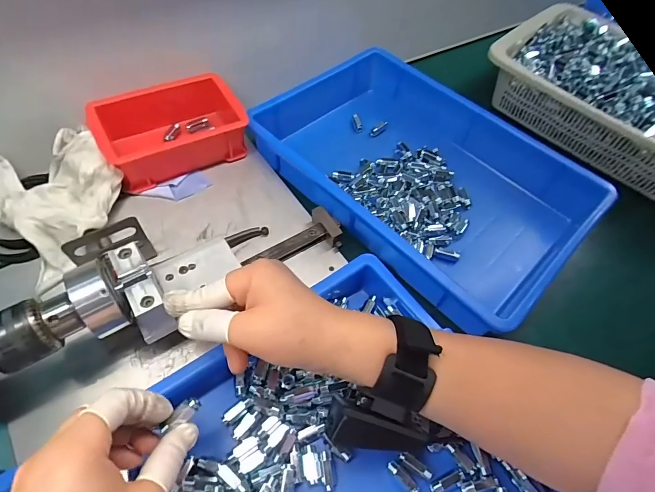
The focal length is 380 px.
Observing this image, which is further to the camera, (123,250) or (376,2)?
(376,2)

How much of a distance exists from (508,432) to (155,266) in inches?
11.84

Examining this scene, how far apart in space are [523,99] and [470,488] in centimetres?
48.7

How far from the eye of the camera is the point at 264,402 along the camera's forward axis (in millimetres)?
321

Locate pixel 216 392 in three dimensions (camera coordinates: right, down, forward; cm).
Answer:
(-9.6, 12.6, 32.6)

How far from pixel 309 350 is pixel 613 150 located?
49.3 cm

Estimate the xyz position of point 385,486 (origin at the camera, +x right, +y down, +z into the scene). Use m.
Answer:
(0.046, 0.190, 0.300)

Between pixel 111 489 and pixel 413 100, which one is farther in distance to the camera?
pixel 413 100

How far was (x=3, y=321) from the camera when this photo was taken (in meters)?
0.241

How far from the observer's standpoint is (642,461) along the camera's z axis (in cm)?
22.3

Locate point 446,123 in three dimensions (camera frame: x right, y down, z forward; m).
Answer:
(0.161, -0.165, 0.512)

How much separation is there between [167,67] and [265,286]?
0.619 m

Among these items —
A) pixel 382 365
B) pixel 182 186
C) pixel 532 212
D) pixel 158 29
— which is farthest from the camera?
pixel 158 29

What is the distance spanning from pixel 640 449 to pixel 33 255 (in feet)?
1.610

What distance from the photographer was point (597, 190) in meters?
0.414

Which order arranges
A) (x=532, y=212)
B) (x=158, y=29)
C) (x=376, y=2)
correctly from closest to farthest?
(x=532, y=212)
(x=376, y=2)
(x=158, y=29)

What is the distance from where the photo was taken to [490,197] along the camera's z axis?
53.0 cm

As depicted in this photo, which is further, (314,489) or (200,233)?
(200,233)

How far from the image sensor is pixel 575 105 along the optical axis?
18.94 inches

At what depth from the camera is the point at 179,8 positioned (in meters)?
0.644

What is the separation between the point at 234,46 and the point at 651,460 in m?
0.761

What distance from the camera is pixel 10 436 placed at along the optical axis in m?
0.284

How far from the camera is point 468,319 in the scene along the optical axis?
0.348 meters
